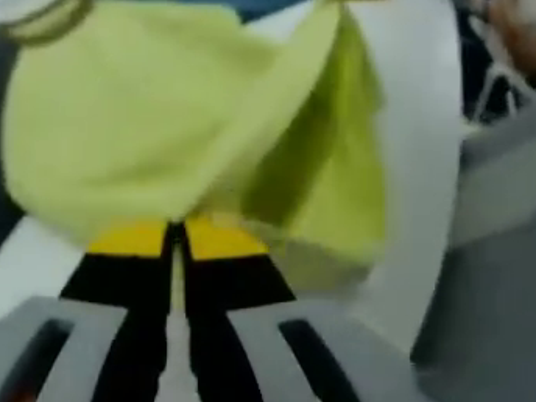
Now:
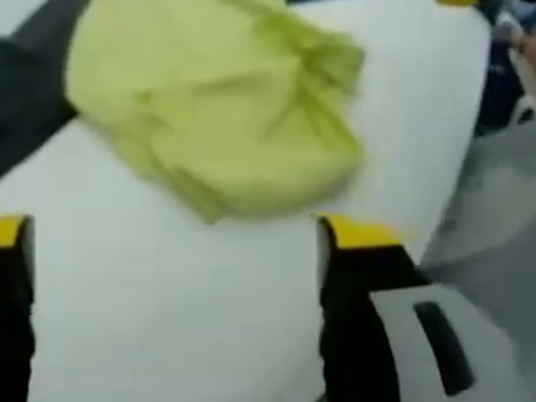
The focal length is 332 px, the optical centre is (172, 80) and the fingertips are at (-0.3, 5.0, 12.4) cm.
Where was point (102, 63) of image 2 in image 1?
[42, 138]
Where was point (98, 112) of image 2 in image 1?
[49, 209]
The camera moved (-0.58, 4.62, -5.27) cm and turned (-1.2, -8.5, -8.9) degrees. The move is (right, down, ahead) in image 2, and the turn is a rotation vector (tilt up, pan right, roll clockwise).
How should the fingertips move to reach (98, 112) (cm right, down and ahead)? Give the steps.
Same point in image 1: (49, 209)
Lens distortion: too large to triangulate
Depth: about 28.2 cm
Right of the camera = (x - centre x) * depth / focal length = (98 - 172) * 28.2 / 332 = -6.3 cm
Down from the camera = (y - centre y) * depth / focal length = (112 - 80) * 28.2 / 332 = 2.7 cm
Offset = (right, down, depth) - fingertips = (-6.3, 2.7, 28.2) - (-0.3, 5.0, 12.4) = (-6.0, -2.3, 15.8) cm
Would the fingertips close on that exact spot? no
